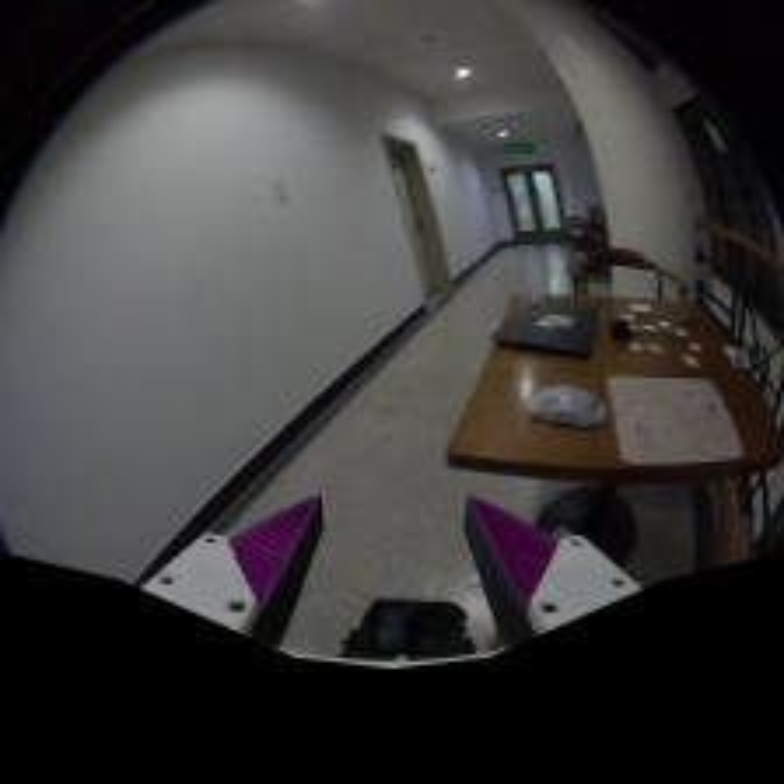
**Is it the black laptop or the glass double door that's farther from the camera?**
glass double door

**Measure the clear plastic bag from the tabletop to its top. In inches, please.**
1.2

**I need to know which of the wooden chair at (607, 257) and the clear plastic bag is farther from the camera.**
wooden chair

